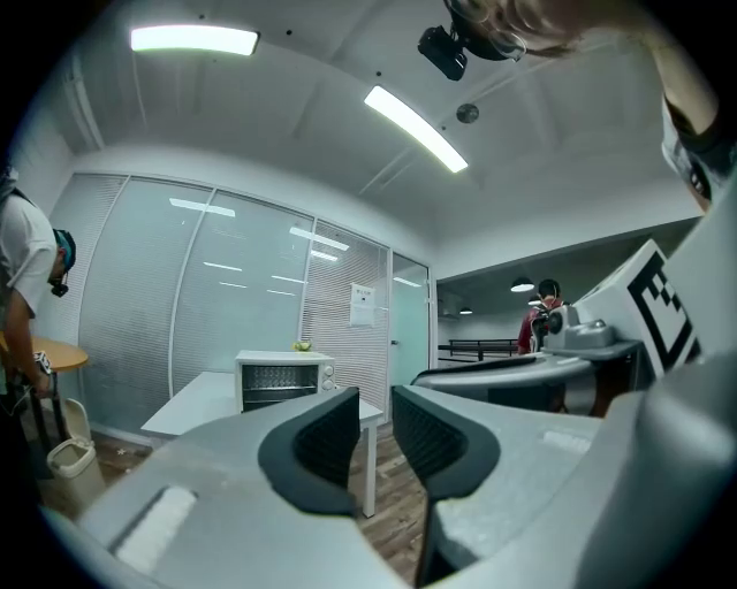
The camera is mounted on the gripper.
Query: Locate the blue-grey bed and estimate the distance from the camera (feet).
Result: I can't find the blue-grey bed in this picture.
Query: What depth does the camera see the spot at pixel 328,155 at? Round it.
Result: Depth: 7 ft.
